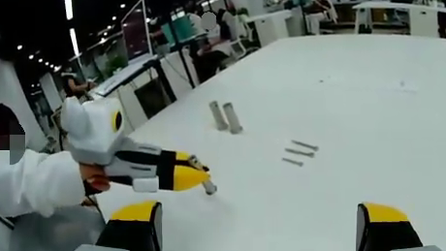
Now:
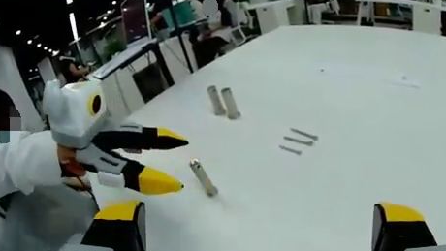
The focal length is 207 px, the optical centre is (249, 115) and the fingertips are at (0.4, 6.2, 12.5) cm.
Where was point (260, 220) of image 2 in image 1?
[264, 230]
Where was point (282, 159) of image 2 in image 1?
[284, 171]
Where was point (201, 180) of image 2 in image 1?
[208, 193]
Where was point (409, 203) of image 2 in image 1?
[394, 203]
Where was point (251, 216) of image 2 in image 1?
[256, 227]
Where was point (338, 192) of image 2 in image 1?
[339, 200]
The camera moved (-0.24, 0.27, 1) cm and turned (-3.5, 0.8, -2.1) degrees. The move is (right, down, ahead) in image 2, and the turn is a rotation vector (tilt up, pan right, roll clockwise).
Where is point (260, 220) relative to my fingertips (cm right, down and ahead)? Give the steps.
Same point in image 1: (264, 230)
Lens distortion: too large to triangulate
Estimated depth ~ 22.5 cm
Right of the camera ~ 1.3 cm
Down from the camera ~ 12.6 cm
From the fingertips = (right, down, depth) - fingertips = (1.3, 12.6, 22.5) - (0.4, 6.2, 12.5) = (0.9, 6.4, 10.0) cm
Would the fingertips close on that exact spot? no
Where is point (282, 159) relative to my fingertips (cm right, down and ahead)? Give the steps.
Same point in image 1: (284, 171)
Lens distortion: small
Without the rotation = (284, 171) rotated by (3.5, -0.8, 2.1) degrees = (279, 159)
Disparity in x = 279 - 282 = -3 px, too small to triangulate
Estimated depth ~ 30.0 cm
Right of the camera ~ 4.9 cm
Down from the camera ~ 6.6 cm
From the fingertips = (right, down, depth) - fingertips = (4.9, 6.6, 30.0) - (0.4, 6.2, 12.5) = (4.5, 0.4, 17.5) cm
Would the fingertips close on that exact spot? no
